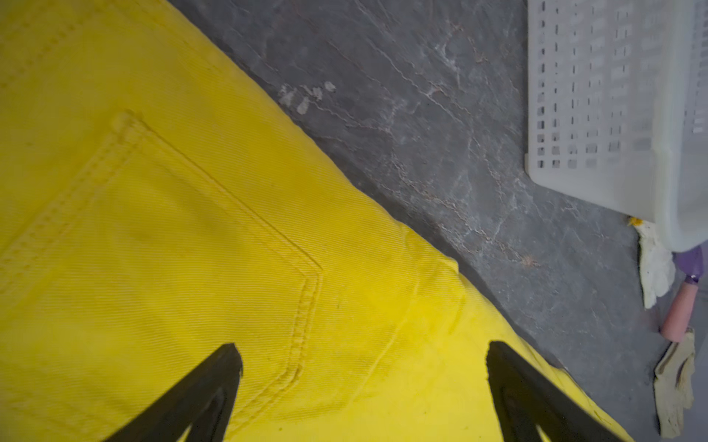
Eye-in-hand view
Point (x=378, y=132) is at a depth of 0.18 m.
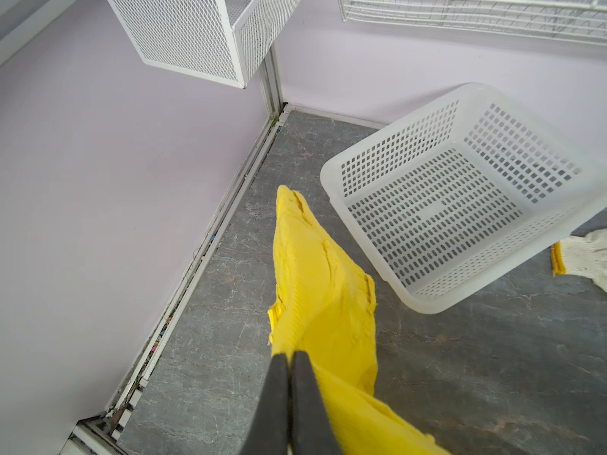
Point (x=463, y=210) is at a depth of 0.49 m.
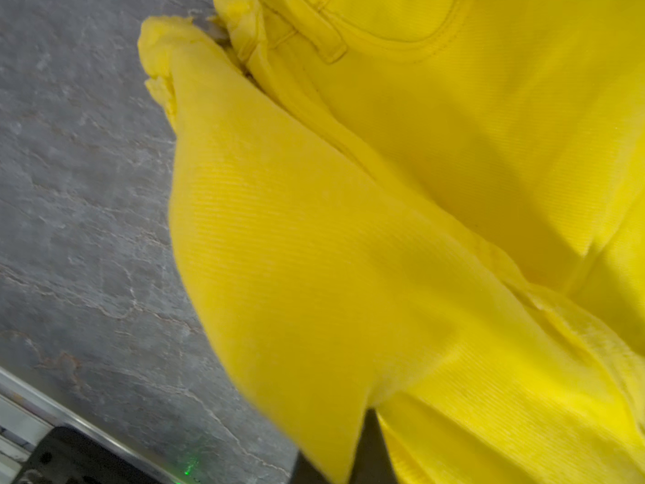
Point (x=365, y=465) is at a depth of 0.06 m.
